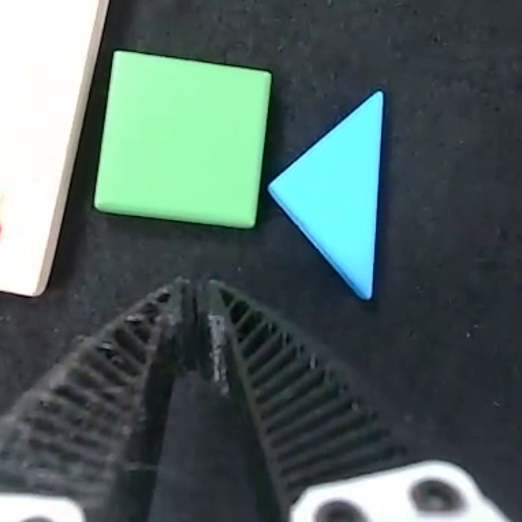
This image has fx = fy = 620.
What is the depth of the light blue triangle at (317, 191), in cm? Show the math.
Actual size ≈ 2.6 cm
Edges: (268, 188), (377, 195)
Apparent size = √((377 - 268)² + (195 - 188)²) = 109 px
Depth = focal length · actual size / apparent size = 620 · 2.6 / 109 = 14.8 cm
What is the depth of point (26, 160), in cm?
14.4
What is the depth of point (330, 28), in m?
0.156
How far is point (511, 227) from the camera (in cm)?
15.6
